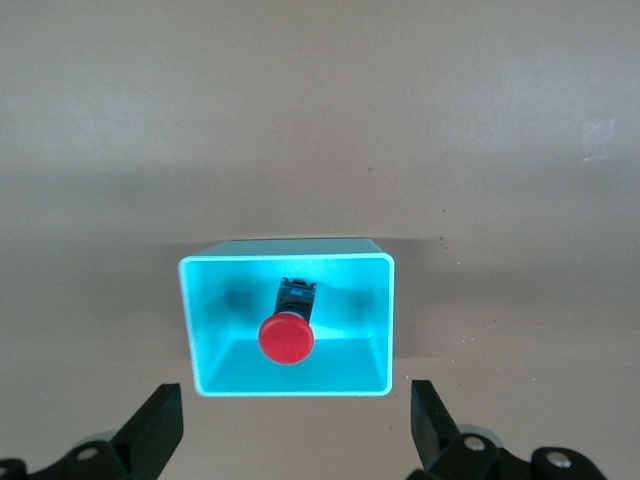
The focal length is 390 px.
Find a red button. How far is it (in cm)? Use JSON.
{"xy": [285, 335], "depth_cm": 25.8}
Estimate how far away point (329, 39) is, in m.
0.280
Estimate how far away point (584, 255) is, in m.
0.317
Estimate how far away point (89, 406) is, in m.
0.370
